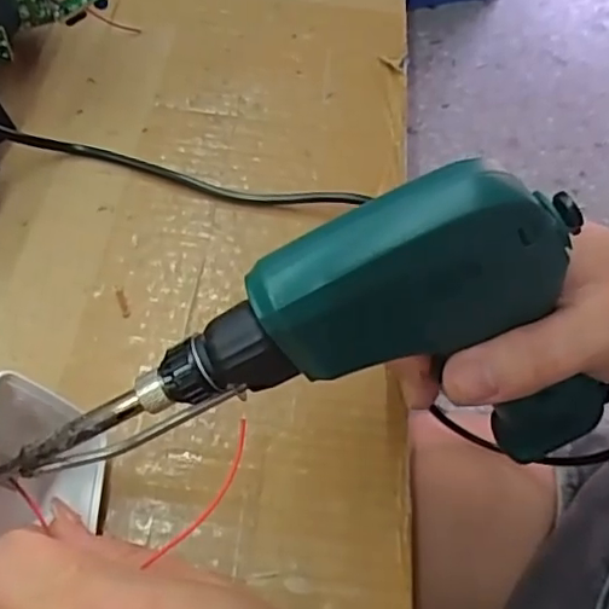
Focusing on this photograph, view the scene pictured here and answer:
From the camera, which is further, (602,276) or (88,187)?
(88,187)

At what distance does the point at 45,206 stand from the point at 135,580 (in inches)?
7.53

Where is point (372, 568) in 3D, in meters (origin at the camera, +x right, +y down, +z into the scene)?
(0.022, 0.086, 0.241)

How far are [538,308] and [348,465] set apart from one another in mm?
88

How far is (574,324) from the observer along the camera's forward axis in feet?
0.733

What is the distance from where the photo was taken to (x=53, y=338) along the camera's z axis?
0.910ft

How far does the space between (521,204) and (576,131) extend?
5.229 feet

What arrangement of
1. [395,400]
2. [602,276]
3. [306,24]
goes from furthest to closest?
[306,24]
[395,400]
[602,276]

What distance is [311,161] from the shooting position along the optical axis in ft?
1.137

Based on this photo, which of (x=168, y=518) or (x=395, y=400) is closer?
(x=168, y=518)

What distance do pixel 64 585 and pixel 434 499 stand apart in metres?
0.265

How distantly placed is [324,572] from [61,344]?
130 millimetres

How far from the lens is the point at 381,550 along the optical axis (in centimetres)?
24.4

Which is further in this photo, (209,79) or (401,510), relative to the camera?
(209,79)

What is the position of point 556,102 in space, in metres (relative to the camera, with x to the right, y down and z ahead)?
(0.615, -0.498, 1.701)

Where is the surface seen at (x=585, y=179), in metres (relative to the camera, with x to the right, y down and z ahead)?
(0.623, -0.282, 1.565)

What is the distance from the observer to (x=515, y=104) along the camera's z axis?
5.579ft

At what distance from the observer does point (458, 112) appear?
166.4 centimetres

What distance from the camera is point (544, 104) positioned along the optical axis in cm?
169.9

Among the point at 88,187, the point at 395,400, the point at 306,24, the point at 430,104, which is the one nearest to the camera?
the point at 395,400

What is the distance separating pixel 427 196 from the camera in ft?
0.638

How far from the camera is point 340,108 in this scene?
372mm

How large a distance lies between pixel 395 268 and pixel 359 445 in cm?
9.8
